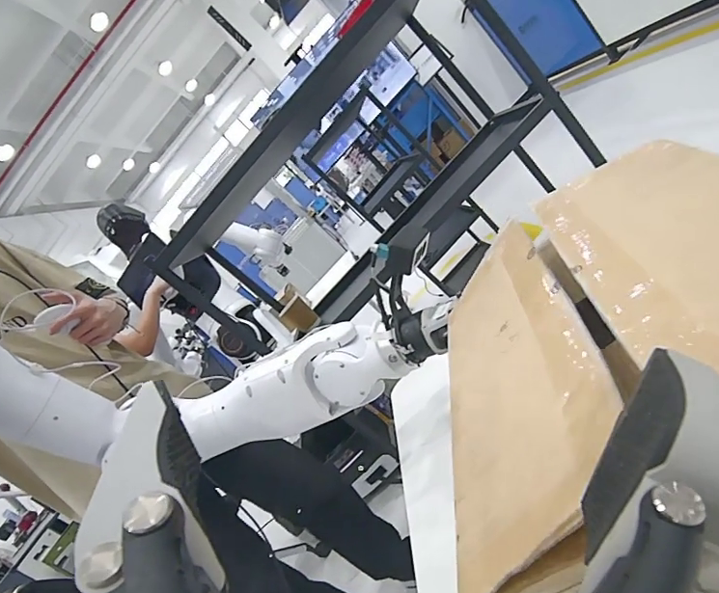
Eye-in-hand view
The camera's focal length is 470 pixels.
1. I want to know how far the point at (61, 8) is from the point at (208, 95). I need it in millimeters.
1492
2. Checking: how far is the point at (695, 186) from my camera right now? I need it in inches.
10.6
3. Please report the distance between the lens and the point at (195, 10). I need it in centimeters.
530.9
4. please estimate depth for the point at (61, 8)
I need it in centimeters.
480.2
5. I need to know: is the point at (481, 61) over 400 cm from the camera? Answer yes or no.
no
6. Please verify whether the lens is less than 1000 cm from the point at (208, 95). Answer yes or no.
yes
